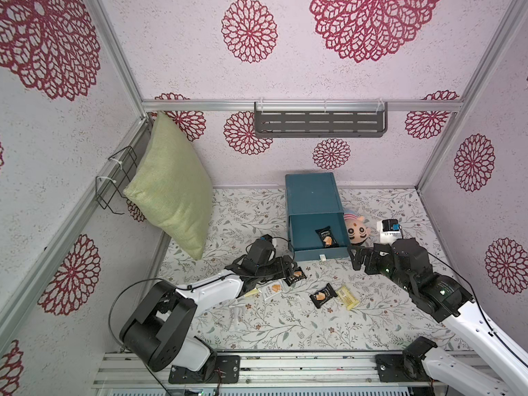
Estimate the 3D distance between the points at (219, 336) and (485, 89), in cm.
122.2
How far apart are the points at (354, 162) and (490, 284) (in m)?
0.686
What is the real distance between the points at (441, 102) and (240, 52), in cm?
75.7
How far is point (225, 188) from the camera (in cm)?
124.2
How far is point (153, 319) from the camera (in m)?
0.478
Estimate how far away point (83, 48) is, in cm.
70.3
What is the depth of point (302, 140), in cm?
110.6
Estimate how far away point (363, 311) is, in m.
0.870
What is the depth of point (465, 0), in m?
0.738
